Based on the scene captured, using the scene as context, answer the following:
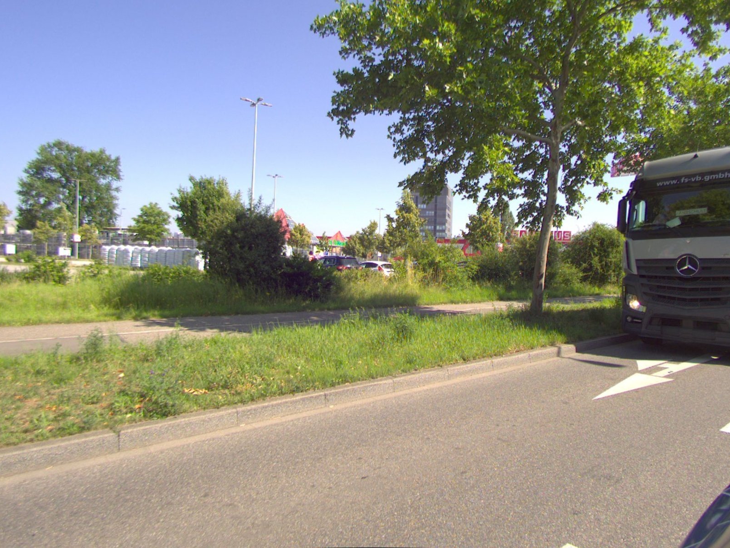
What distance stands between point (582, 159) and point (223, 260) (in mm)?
10948

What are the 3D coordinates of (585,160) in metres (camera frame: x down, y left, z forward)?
(-2.91, -5.89, 11.98)

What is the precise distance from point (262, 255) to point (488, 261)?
12245mm

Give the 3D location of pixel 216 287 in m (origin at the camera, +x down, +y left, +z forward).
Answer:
(0.38, 4.50, 13.77)

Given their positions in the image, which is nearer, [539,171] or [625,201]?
[625,201]

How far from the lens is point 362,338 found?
26.0 ft

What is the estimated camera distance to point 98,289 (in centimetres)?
1206

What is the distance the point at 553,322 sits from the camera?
902 centimetres

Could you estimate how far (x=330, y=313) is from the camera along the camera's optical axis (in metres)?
13.3

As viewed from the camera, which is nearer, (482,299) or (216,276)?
(216,276)

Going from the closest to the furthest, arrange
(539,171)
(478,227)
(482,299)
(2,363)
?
1. (2,363)
2. (539,171)
3. (482,299)
4. (478,227)

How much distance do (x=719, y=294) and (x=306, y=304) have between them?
10.4 metres

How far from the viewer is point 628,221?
30.5 feet

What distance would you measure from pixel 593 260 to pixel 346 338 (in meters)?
24.2

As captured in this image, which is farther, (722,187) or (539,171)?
(539,171)

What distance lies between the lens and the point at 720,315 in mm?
7637

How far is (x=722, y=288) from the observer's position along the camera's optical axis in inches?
305

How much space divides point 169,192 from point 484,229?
75.7 feet

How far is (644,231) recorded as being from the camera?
8.60 m

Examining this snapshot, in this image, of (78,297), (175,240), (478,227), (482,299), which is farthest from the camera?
(175,240)

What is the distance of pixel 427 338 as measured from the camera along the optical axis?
7.76 metres

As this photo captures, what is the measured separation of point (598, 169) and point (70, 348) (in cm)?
1206

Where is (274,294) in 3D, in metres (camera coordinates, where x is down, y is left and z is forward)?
(0.65, 2.95, 14.82)
